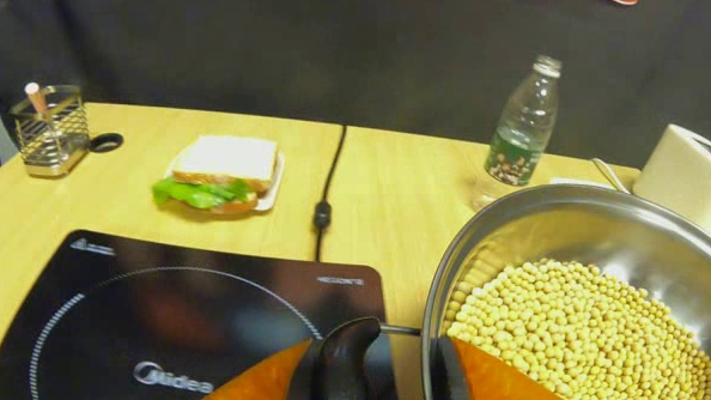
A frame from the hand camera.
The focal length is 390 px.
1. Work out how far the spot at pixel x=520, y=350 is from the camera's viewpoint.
19.0 centimeters
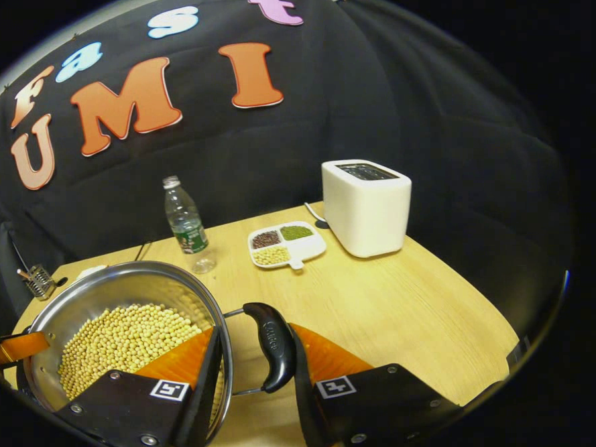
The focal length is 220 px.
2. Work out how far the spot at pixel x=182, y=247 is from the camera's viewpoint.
36.3 centimeters
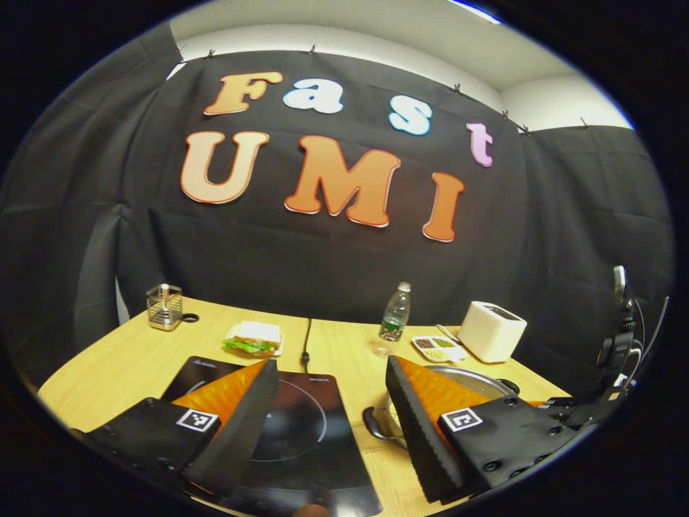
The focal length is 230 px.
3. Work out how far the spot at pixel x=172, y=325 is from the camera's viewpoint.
43.6 centimeters
